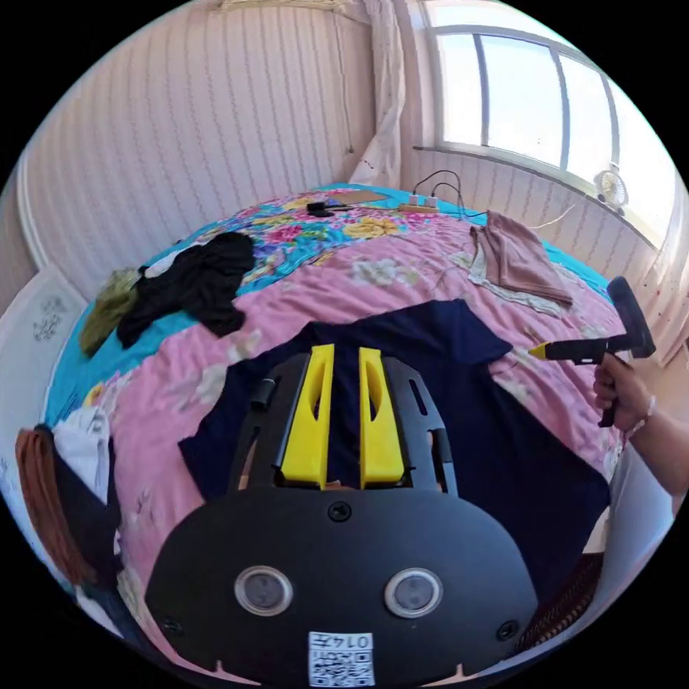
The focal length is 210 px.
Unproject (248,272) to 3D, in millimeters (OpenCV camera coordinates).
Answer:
(-284, -213, 565)

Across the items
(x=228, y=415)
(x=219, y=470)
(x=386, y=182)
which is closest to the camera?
(x=219, y=470)

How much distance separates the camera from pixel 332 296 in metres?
0.400

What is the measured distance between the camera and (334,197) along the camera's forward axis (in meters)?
1.052

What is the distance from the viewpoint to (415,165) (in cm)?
130.0

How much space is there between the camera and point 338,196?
1.058m

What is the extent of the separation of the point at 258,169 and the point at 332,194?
55.3cm

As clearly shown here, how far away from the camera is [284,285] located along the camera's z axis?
479 mm

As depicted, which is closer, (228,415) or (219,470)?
(219,470)

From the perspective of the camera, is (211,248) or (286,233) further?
(286,233)

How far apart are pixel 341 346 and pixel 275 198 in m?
1.479

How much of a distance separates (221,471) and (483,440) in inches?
13.08

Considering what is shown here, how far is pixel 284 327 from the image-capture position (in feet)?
1.205

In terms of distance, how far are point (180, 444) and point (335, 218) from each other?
0.867 meters

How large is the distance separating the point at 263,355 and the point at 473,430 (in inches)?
12.40

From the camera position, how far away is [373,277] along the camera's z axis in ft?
1.449

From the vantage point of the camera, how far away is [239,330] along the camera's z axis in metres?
0.373

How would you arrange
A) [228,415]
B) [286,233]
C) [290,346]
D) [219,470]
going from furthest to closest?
[286,233] → [290,346] → [228,415] → [219,470]

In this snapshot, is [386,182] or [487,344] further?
[386,182]

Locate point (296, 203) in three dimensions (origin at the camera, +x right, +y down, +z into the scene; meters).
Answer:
(-0.281, -0.816, 1.045)

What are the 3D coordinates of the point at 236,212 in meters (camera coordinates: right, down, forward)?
(-0.731, -0.895, 1.159)

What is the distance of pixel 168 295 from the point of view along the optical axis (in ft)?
1.618
